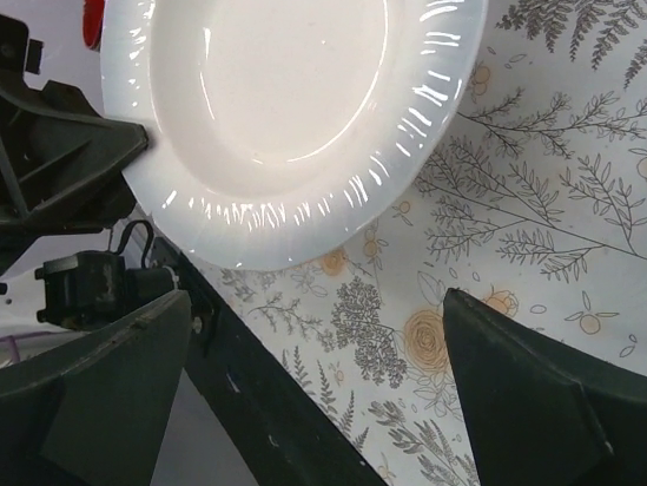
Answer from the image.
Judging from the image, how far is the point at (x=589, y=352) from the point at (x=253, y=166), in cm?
18 cm
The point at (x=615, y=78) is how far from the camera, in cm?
22 cm
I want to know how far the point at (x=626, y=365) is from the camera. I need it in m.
0.21 m
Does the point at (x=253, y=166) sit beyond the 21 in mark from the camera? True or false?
false
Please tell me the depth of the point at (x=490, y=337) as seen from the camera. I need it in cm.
11 cm
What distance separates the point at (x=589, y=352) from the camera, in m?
0.22 m
